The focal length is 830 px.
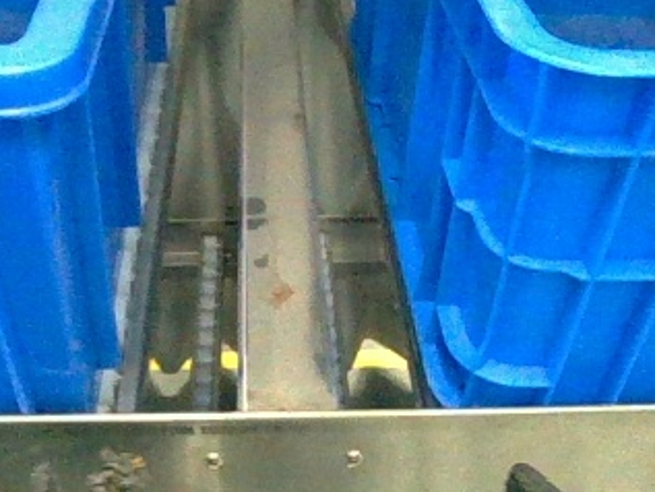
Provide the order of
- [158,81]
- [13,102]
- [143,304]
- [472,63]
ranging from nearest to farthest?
1. [13,102]
2. [472,63]
3. [143,304]
4. [158,81]

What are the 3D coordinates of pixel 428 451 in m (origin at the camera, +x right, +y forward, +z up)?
(0.040, 0.332, -0.083)

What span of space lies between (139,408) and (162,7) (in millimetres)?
328

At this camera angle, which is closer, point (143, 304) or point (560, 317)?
point (560, 317)

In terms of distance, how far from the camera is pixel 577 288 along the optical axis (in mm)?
302

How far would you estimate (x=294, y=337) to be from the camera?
36.3cm

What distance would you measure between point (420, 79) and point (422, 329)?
117 mm

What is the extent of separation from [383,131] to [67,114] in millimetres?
279

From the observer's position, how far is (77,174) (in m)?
0.277

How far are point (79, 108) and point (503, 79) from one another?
13.7cm

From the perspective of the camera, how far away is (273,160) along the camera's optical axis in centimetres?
48.2

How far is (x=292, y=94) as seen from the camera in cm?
55.2

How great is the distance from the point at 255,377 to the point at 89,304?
75mm

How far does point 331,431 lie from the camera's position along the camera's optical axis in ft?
1.073

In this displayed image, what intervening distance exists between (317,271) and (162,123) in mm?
171

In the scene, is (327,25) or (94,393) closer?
(94,393)

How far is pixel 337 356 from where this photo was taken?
0.359 metres

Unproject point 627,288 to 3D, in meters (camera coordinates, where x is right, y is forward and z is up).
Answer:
(0.107, 0.305, -0.016)

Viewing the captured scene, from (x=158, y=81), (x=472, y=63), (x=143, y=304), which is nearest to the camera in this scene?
(x=472, y=63)

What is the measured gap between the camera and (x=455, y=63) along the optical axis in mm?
338

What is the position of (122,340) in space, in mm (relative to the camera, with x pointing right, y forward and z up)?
(-90, 352, -41)

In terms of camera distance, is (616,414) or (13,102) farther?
(616,414)

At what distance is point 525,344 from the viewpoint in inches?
12.64
